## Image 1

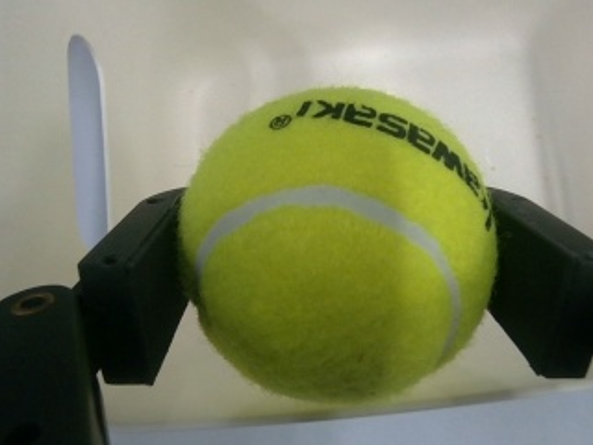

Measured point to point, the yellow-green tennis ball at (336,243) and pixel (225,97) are 20.4 cm apart.
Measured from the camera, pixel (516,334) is 8.5 cm away.
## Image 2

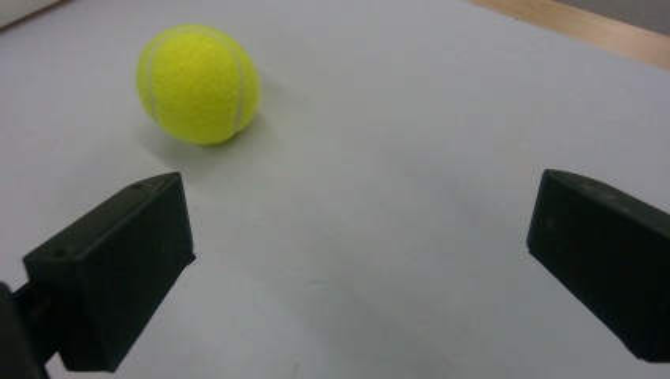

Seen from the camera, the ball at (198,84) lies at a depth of 17.4 cm.
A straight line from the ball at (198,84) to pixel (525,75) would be 23.3 cm long.
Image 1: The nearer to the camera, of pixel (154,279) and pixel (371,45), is pixel (154,279).
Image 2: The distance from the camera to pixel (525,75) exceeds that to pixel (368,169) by 5.0 cm.
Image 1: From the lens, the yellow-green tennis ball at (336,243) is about 6.9 cm away.
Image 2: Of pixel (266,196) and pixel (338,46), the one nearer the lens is pixel (266,196).
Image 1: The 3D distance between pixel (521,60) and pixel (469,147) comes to 6.2 cm.
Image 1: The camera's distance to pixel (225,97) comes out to 24.9 cm.
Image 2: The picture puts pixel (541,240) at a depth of 8.7 cm.
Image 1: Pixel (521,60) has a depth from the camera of 24.2 cm.
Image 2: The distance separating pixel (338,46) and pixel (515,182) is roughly 17.1 cm.
